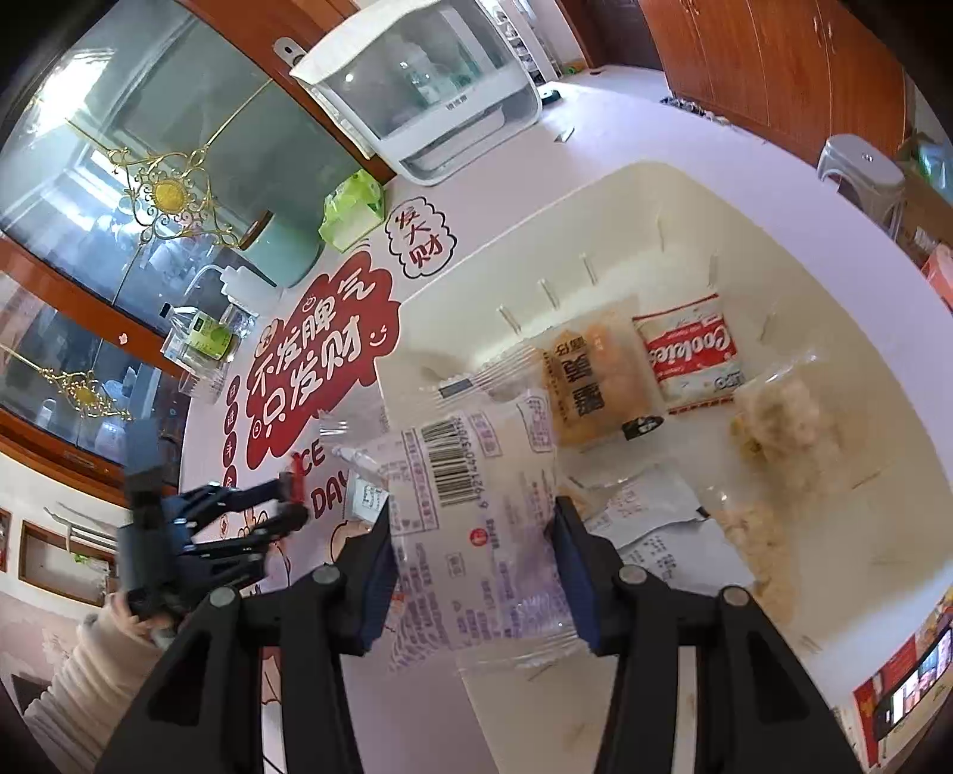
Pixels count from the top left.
### To avoid crossing, the arm entering from the image's right edge should take which object, the barcode at (x=441, y=436) or the teal canister at (x=279, y=248)?
Options: the teal canister | the barcode
the barcode

### If a level laser beam moves upward across the image from its bottom, which of the teal canister at (x=279, y=248) or the barcode at (x=441, y=436) does it cross first?
Options: the teal canister | the barcode
the barcode

### First claim: the barcode at (x=441, y=436) is closer to the camera than the teal canister at (x=279, y=248). Second claim: the teal canister at (x=279, y=248) is closer to the camera than the barcode at (x=441, y=436). Which should be accepted, the second claim or the first claim?
Options: the first claim | the second claim
the first claim

### Claim one: the barcode at (x=441, y=436) is longer than the teal canister at (x=279, y=248). Claim two: the barcode at (x=441, y=436) is shorter than the teal canister at (x=279, y=248). Which one can be rejected, claim one or claim two?
Options: claim one | claim two
claim one

### One person says the teal canister at (x=279, y=248) is left of the barcode at (x=441, y=436) in the camera view; another says right. Which word did the mistaken person use: right or left?
Options: left | right
right

